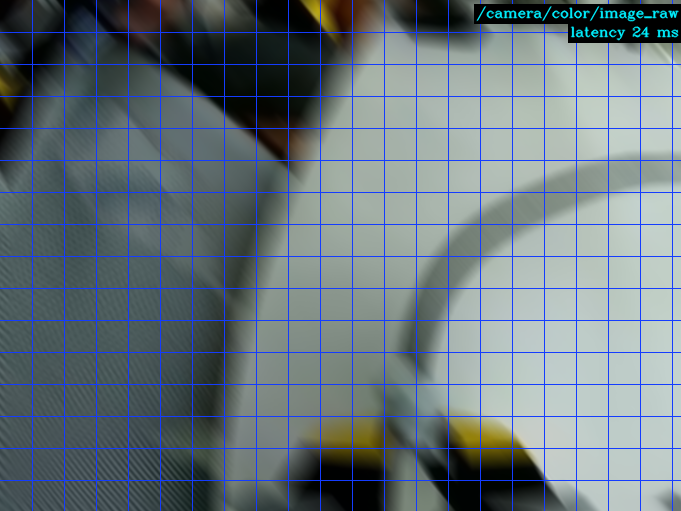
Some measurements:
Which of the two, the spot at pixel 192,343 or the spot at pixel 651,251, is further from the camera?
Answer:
The spot at pixel 192,343 is more distant.
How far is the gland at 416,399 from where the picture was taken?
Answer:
Maybe 4.2 inches.
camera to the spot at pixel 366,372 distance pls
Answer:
Approximately 5.4 inches.
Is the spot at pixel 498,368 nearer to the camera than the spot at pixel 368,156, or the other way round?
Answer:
The spot at pixel 498,368 is closer.
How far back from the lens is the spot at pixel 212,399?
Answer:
7.1 inches or so.
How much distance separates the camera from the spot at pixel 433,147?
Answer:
I'd say 7.8 inches.
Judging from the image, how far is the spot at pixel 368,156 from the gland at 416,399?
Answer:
They're about 6.2 inches apart.
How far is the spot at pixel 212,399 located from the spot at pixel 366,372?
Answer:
approx 4.4 inches
